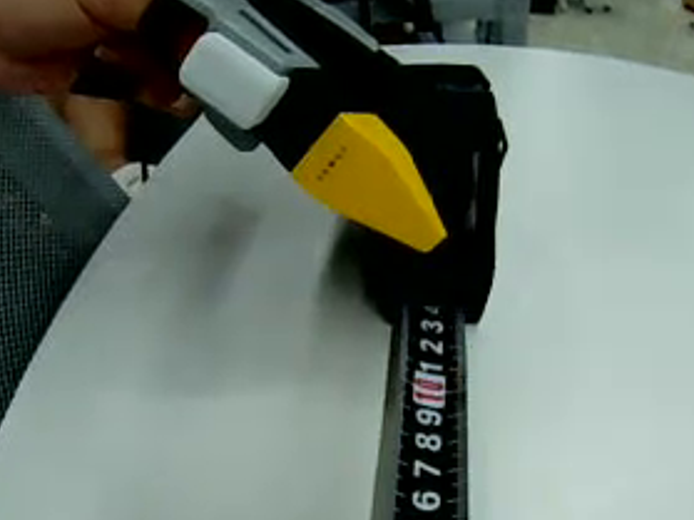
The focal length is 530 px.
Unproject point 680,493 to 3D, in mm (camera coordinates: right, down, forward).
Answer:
(111, 71, 136)

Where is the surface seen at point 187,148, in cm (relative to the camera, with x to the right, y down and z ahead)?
(-12.0, -9.1, 38.6)

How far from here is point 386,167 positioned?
16.5cm

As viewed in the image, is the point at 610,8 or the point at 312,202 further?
the point at 610,8

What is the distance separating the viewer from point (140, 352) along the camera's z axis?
22.6cm

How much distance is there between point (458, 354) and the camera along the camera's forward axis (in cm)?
17.9

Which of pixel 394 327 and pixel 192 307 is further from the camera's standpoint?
pixel 192 307

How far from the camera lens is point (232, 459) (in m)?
0.17

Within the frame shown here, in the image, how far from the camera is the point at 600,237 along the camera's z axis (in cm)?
24.7

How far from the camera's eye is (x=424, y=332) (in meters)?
0.19

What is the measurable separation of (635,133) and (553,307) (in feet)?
0.69

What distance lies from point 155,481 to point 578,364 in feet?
0.54

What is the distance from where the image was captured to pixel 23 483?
0.18m

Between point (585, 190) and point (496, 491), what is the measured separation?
19.6 centimetres

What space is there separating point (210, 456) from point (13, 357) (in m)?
0.17

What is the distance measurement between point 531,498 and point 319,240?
16.5 centimetres

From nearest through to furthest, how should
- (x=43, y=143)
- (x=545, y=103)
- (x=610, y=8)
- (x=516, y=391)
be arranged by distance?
(x=516, y=391)
(x=43, y=143)
(x=545, y=103)
(x=610, y=8)

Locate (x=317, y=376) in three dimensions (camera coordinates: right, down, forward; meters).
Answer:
(-0.012, 0.044, 0.198)

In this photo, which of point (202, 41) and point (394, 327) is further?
point (394, 327)

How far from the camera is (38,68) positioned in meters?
0.20

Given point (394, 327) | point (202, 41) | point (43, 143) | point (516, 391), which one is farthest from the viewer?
point (43, 143)

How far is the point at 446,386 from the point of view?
0.17m

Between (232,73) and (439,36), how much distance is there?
1020 mm
